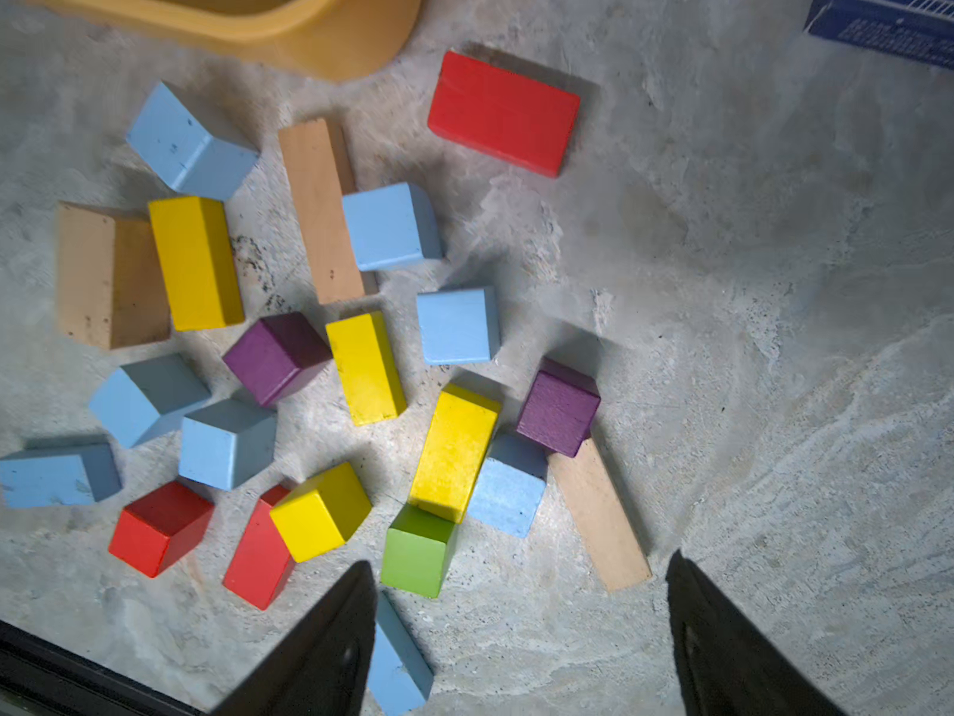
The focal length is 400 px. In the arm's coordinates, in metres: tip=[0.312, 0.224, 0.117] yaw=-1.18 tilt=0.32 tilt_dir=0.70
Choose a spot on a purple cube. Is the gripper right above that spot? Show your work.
Purple cube: at (560, 406)
Going straight down, the gripper lands at: (534, 445)
Error right in the picture: about 0.010 m
Error up in the picture: about 0.017 m
Picture right, in the arm's axes = (cos(yaw), sin(yaw)) = (cos(-1.18), sin(-1.18)) = (0.381, -0.925)
Picture up, in the arm's axes = (-sin(yaw), cos(yaw)) = (0.925, 0.381)
Move = error right * picture right + error up * picture up = 0.010 * (0.381, -0.925) + 0.017 * (0.925, 0.381) = (0.020, -0.003) m
New position = tip + move = (0.312, 0.224) + (0.020, -0.003) = (0.332, 0.221) m
Distance to move = sqrt(0.020^2 + (-0.003)^2) = 0.02022 m
Lined up (within 0.02 m)? 0.02022 >= 0.02, so no
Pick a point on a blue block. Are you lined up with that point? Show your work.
Blue block: at (186, 140)
Going straight down, the gripper lands at: (534, 445)
Error right in the picture: about -0.148 m
Error up in the picture: about 0.121 m
Picture right, in the arm's axes = (cos(yaw), sin(yaw)) = (cos(-1.18), sin(-1.18)) = (0.381, -0.925)
Picture up, in the arm's axes = (-sin(yaw), cos(yaw)) = (0.925, 0.381)
Move = error right * picture right + error up * picture up = -0.148 * (0.381, -0.925) + 0.121 * (0.925, 0.381) = (0.056, 0.183) m
New position = tip + move = (0.312, 0.224) + (0.056, 0.183) = (0.368, 0.407) m
Distance to move = sqrt(0.056^2 + 0.183^2) = 0.191 m
Lined up (within 0.02 m)? 0.191 >= 0.02, so no
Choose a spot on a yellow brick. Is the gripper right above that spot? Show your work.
Yellow brick: at (190, 230)
Going straight down, the gripper lands at: (534, 445)
Error right in the picture: about -0.167 m
Error up in the picture: about 0.088 m
Picture right, in the arm's axes = (cos(yaw), sin(yaw)) = (cos(-1.18), sin(-1.18)) = (0.381, -0.925)
Picture up, in the arm's axes = (-sin(yaw), cos(yaw)) = (0.925, 0.381)
Move = error right * picture right + error up * picture up = -0.167 * (0.381, -0.925) + 0.088 * (0.925, 0.381) = (0.018, 0.188) m
New position = tip + move = (0.312, 0.224) + (0.018, 0.188) = (0.330, 0.412) m
Distance to move = sqrt(0.018^2 + 0.188^2) = 0.189 m
Lined up (within 0.02 m)? 0.189 >= 0.02, so no
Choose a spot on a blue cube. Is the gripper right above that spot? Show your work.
Blue cube: at (151, 391)
Going straight down, the gripper lands at: (534, 445)
Error right in the picture: about -0.189 m
Error up in the picture: about 0.016 m
Picture right, in the arm's axes = (cos(yaw), sin(yaw)) = (cos(-1.18), sin(-1.18)) = (0.381, -0.925)
Picture up, in the arm's axes = (-sin(yaw), cos(yaw)) = (0.925, 0.381)
Move = error right * picture right + error up * picture up = -0.189 * (0.381, -0.925) + 0.016 * (0.925, 0.381) = (-0.057, 0.181) m
New position = tip + move = (0.312, 0.224) + (-0.057, 0.181) = (0.255, 0.405) m
Distance to move = sqrt((-0.057)^2 + 0.181^2) = 0.190 m
Lined up (within 0.02 m)? 0.190 >= 0.02, so no
